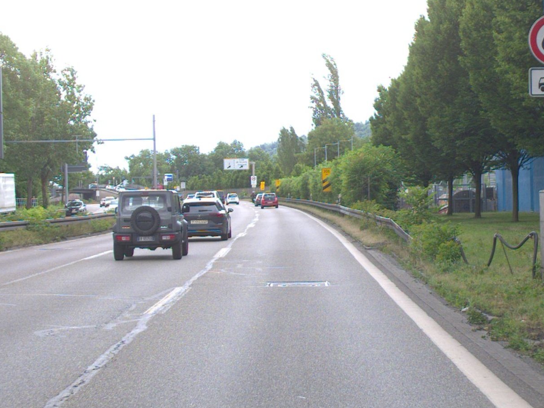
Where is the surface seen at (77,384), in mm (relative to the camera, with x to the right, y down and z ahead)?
(-1580, 1457, 12580)

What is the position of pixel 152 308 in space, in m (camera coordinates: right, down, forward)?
(-1.64, 1.43, 21.40)

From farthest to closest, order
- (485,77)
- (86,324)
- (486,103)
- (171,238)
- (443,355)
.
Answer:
(486,103), (485,77), (171,238), (86,324), (443,355)

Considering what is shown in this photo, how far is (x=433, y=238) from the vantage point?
1294 inches

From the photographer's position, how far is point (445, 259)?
29.7 m

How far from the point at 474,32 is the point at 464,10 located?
10613 millimetres

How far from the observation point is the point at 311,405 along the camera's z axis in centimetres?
1143

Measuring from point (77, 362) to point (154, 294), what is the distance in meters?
10.4

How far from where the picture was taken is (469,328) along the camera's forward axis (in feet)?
59.5

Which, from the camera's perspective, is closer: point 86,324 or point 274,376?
point 274,376

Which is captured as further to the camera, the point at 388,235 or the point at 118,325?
the point at 388,235

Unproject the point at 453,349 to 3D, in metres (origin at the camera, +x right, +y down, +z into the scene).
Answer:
(1.84, 1.47, 15.62)

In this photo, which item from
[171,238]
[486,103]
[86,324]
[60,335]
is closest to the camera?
[60,335]

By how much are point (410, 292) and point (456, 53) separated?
139 ft

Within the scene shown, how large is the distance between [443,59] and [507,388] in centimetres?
5494

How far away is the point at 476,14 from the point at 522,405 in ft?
181

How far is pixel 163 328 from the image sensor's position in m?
18.0

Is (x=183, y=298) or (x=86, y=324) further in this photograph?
(x=183, y=298)

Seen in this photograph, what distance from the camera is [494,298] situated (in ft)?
71.4

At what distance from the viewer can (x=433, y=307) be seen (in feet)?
69.6

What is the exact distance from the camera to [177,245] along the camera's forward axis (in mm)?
36446

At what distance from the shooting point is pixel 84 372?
13.5 m

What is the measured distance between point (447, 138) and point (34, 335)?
53.1m
